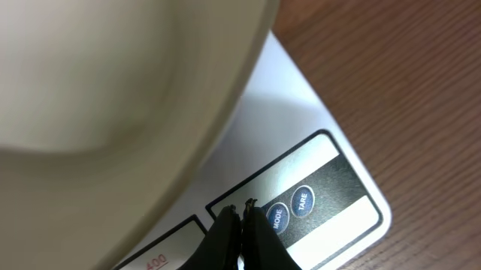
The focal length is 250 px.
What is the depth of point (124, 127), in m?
0.110
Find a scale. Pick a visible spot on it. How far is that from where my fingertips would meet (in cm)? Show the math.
Where the fingertips would meet: pixel (239, 221), depth ≈ 9.5 cm
Scale: pixel (282, 160), depth ≈ 11.5 cm
Ahead = object depth - fingertip depth = 11.5 - 9.5 = 2.0 cm
Right of the fingertips ≈ 2.0 cm
Down from the fingertips ≈ -2.2 cm
Total distance = sqrt(ahead^2 + right^2 + down^2) = sqrt(2.0^2 + 2.0^2 + (-2.2)^2) = 3.6 cm
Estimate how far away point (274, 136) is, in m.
0.115
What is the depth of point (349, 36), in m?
0.139
